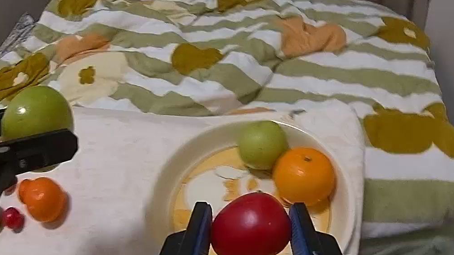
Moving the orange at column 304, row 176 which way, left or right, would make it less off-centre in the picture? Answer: left
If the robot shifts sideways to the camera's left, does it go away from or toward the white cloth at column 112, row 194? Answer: toward
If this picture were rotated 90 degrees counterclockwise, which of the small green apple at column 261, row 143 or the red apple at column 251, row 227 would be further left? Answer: the small green apple
